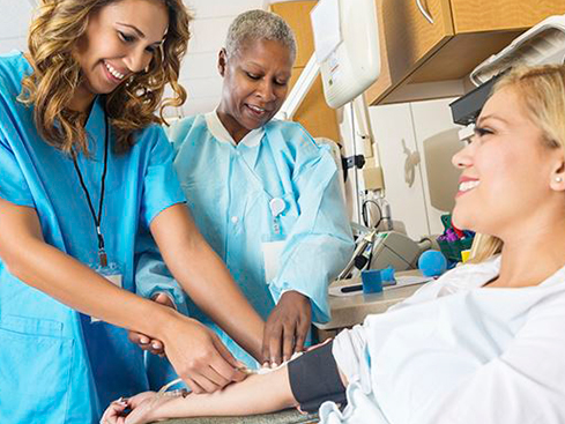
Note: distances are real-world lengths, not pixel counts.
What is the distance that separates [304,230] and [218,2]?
3.01m

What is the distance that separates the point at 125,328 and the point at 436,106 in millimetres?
1873

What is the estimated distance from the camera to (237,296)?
1.36 metres

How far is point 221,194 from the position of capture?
62.8 inches

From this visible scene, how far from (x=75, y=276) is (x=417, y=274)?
4.29ft

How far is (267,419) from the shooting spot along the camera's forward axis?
1.02 m

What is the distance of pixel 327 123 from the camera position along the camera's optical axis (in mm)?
3913

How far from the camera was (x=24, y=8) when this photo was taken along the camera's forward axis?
12.8 ft

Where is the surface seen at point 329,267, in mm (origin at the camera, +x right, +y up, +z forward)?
(103, -121, 1417)

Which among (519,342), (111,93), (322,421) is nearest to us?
(519,342)

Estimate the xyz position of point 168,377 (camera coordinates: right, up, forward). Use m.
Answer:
(-0.25, -0.36, 1.41)

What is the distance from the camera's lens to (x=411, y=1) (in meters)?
1.80

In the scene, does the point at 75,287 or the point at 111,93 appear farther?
the point at 111,93

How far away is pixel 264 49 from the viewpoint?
158cm

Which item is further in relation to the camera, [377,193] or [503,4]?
[377,193]

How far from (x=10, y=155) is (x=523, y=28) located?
1190 millimetres

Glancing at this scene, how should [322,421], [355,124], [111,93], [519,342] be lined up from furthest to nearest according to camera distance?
[355,124] > [111,93] > [322,421] > [519,342]

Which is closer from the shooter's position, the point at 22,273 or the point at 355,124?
the point at 22,273

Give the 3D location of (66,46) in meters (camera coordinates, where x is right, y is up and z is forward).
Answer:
(-0.40, 0.31, 1.20)

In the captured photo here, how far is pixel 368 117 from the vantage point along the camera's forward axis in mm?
2597

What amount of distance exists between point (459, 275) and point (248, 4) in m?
3.46

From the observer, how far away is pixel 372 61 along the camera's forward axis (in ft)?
5.52

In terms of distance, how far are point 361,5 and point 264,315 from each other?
0.83 m
